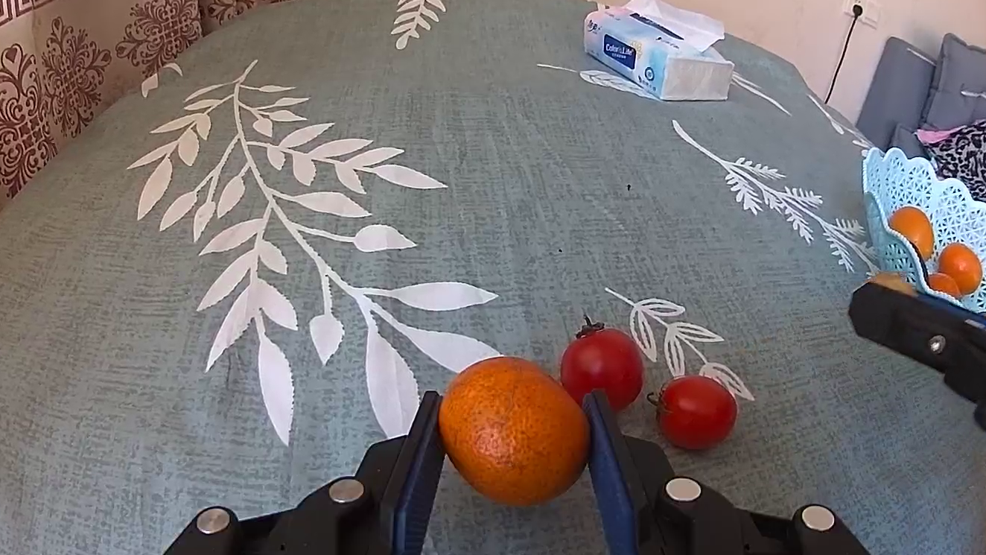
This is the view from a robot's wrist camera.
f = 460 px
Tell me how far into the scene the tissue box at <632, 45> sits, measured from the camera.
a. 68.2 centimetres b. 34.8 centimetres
b.
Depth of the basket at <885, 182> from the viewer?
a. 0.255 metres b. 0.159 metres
a.
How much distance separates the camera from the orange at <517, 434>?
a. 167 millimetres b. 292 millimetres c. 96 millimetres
c.
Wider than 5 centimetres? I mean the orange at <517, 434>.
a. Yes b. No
b.
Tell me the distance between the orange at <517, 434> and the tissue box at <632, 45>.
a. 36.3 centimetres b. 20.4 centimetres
a.
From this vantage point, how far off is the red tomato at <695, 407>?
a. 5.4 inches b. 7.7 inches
a.
